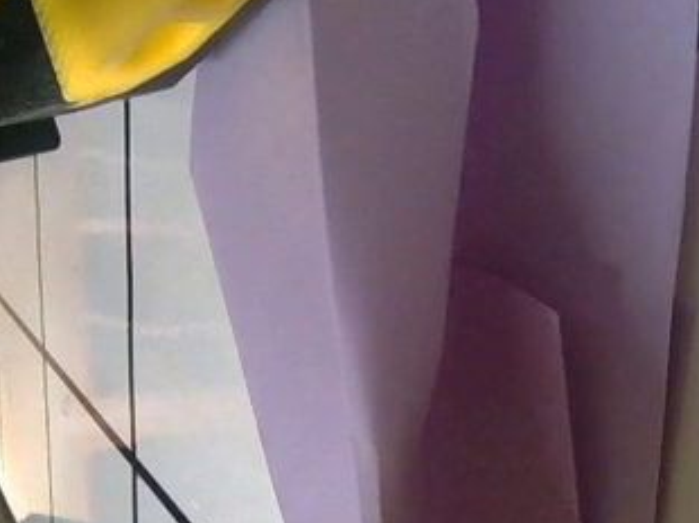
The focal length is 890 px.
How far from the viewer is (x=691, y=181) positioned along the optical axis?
0.239 feet

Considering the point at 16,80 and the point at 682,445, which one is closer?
the point at 682,445

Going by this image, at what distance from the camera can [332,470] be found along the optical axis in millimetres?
125

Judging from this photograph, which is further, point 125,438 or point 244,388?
point 125,438

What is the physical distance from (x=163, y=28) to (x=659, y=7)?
0.07m

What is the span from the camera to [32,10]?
11.6cm

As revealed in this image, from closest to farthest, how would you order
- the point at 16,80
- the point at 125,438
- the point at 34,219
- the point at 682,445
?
the point at 682,445
the point at 16,80
the point at 125,438
the point at 34,219

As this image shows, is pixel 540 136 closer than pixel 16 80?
Yes

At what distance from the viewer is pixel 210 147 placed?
147mm

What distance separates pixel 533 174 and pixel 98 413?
0.19 meters

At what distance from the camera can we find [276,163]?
0.13 meters

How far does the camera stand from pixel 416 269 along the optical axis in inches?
3.35

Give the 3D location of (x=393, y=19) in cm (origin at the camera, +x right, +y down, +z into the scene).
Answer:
(0.4, -2.1, 8.0)

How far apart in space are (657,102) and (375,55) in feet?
0.08

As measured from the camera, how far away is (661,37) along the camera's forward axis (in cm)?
7.4

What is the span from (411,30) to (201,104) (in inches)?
2.87

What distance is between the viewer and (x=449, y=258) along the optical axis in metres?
0.09

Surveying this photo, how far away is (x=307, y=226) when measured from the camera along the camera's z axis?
12.4cm

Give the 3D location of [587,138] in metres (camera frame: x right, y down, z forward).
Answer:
(0.022, -0.011, 0.082)

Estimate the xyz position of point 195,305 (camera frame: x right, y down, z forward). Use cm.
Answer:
(-3.0, 0.9, 17.7)

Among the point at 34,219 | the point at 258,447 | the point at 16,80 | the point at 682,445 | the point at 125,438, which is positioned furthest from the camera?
the point at 34,219

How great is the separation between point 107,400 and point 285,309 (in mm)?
125

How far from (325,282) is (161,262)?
0.08m
